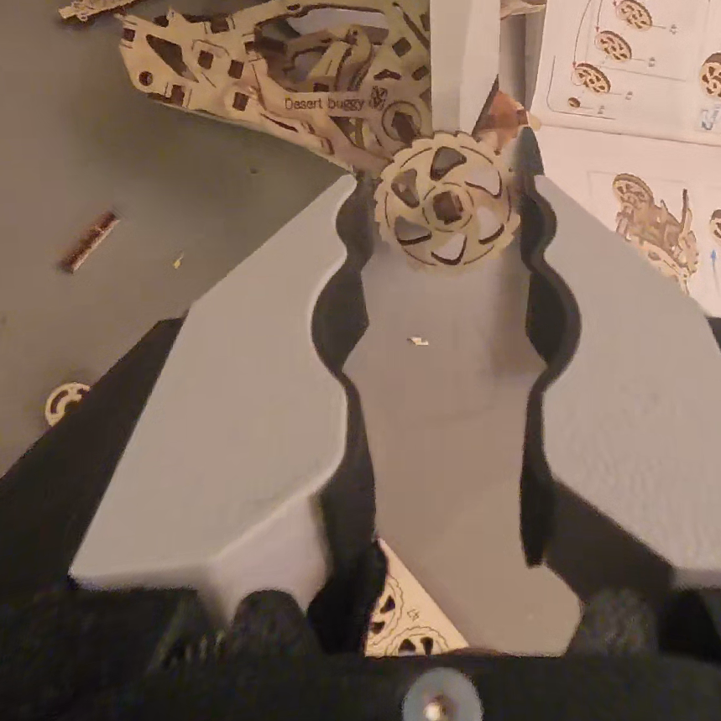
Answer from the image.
> which is deeper the toothed wooden wheel at column 445, row 211 or the open instruction booklet at column 717, row 49
The open instruction booklet.
> How far does the camera sit from the point at column 28, row 333?
19.7 centimeters.
> I need to know if the point at column 344, row 535 is closer than 11 centimeters to the camera.
Yes.
> Where along the depth axis is the point at column 222, row 273, counting from the camera?
20.7 centimeters.
> Can you tell how far the point at column 613, row 367 is from the camera?
8.3 centimeters.
> How far does the camera sit from the point at column 143, row 306?
20.3 centimeters.
